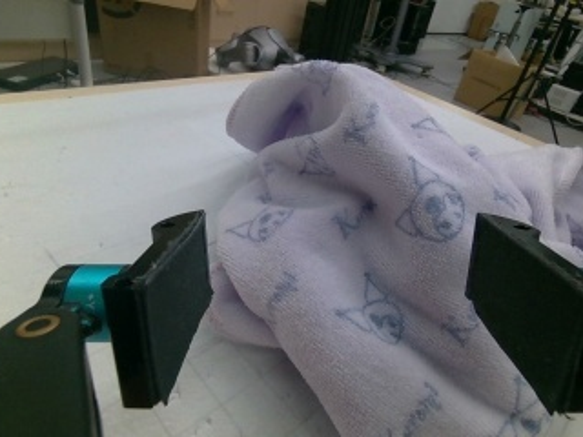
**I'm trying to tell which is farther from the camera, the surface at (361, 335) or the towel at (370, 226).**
the towel at (370, 226)

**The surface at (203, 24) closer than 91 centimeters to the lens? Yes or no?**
no

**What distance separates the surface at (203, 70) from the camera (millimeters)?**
2221 millimeters

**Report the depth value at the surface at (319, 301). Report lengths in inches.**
4.9 inches

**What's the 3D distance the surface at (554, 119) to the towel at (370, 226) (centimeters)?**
330.8 centimeters

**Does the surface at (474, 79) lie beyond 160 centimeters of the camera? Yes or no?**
yes

